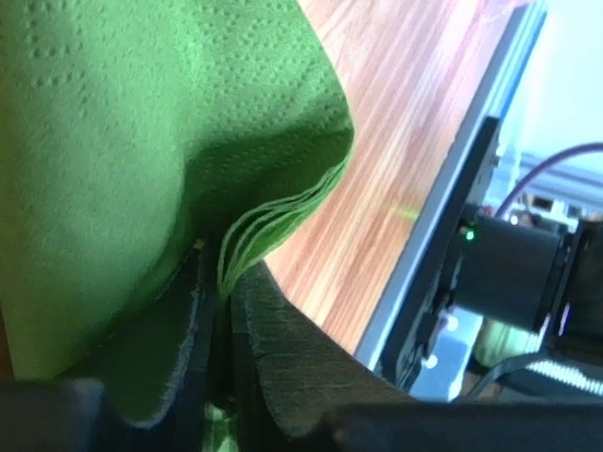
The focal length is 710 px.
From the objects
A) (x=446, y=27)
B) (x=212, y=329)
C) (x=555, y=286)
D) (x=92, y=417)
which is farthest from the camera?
(x=555, y=286)

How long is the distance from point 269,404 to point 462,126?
40.8cm

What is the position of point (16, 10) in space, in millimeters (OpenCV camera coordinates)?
(-32, -24, 74)

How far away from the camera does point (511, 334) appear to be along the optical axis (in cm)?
48.6

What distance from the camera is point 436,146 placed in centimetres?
37.5

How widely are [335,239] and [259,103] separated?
0.500 feet

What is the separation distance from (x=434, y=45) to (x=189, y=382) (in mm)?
251

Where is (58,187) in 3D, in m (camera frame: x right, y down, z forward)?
(-0.032, -0.005, 0.090)

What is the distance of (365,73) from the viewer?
22.8 centimetres

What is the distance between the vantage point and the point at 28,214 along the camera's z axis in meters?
0.090

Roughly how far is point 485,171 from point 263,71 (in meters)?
0.417

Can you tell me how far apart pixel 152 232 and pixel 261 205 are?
0.022 m

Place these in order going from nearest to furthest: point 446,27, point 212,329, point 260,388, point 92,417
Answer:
point 92,417, point 260,388, point 212,329, point 446,27

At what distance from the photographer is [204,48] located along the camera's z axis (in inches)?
3.84

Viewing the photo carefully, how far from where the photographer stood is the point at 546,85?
0.724m

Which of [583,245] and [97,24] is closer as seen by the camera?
[97,24]

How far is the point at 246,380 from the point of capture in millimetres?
82

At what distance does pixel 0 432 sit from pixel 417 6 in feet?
0.831

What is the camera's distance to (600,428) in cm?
3.5

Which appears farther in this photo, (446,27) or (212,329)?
(446,27)

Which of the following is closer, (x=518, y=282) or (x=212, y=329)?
(x=212, y=329)

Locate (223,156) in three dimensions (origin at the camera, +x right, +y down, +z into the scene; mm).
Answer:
(-13, -11, 113)

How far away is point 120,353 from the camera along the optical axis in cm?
8.6
